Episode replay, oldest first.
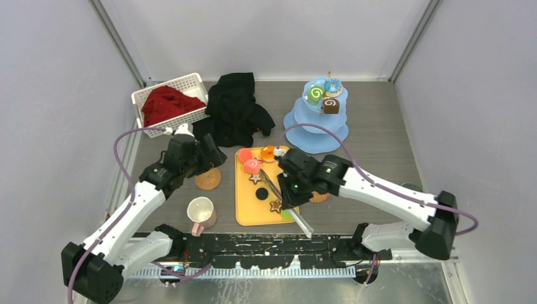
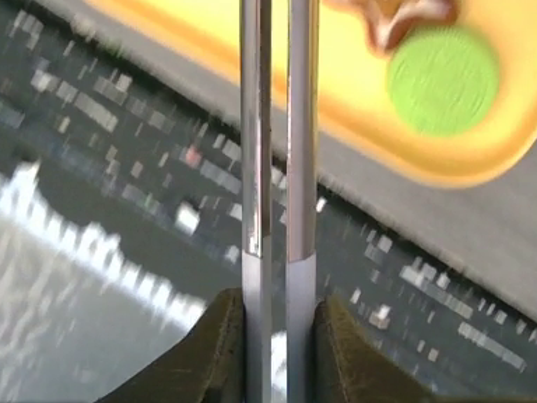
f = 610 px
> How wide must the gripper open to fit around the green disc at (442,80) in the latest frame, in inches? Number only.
1.7
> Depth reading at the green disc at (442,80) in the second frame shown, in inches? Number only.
9.3
